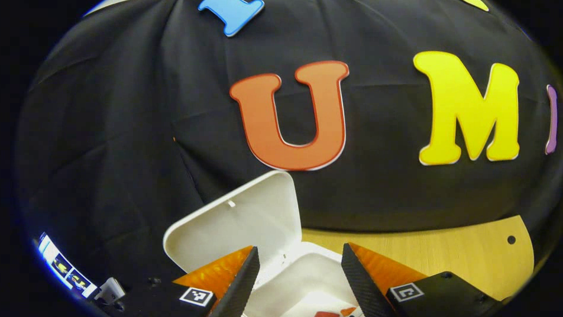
If I'm looking through this camera, how far away is pixel column 362, row 204 (millimetres)? Digits only. Answer: 486
Next, the distance between pixel column 220, row 285 and pixel column 164, row 111. Answer in millimetres. Digits only. Answer: 728
Please compute the straight-line distance between pixel column 392, row 174 and pixel column 385, row 290. Answer in millimetres. Digits only. Answer: 426
What's the straight distance from pixel column 362, row 204 over to pixel column 217, row 296 (millimetres)? Digits only. Answer: 501
